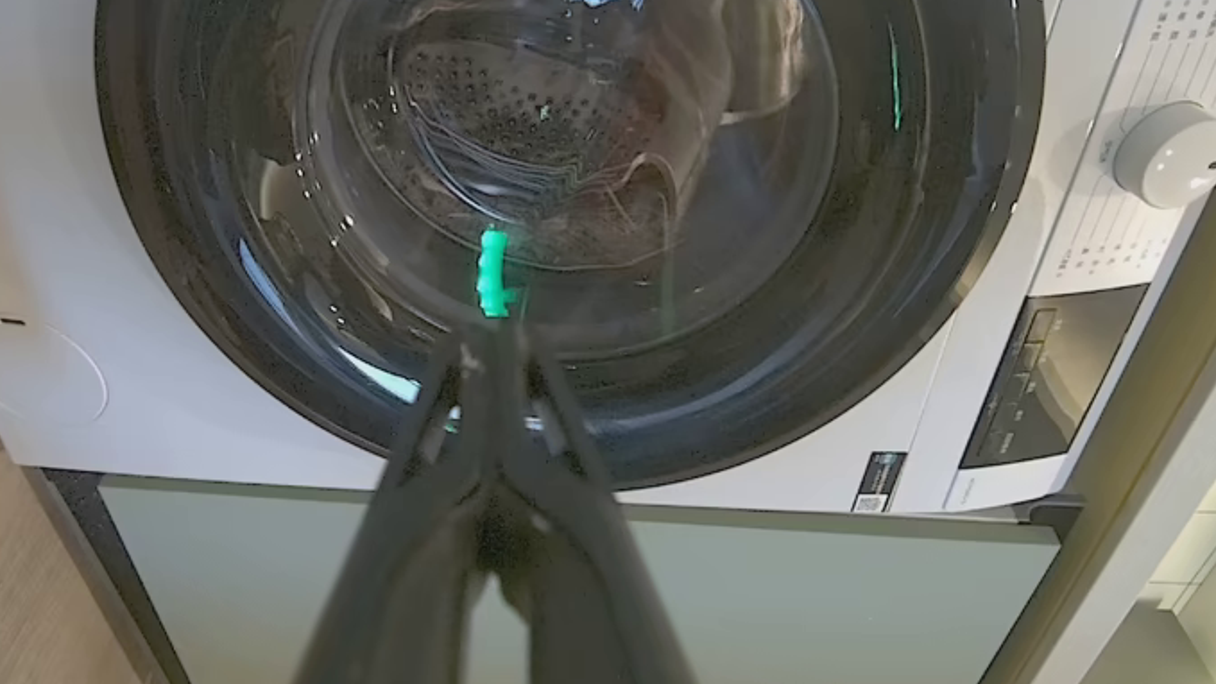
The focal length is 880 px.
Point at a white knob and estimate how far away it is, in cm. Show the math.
Pixel: (1173, 153)
Opposite edges: (1144, 199), (1204, 110)
Span in pixels = √((1204 - 1144)² + (199 - 110)²) = 107 px
Physical span ≈ 4.9 cm
Distance from the camera = focal length × physical span / span in pixels = 880 × 4.9 / 107 = 40.3 cm
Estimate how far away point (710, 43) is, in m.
0.451
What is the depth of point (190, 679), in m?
0.919
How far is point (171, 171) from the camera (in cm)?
47.1
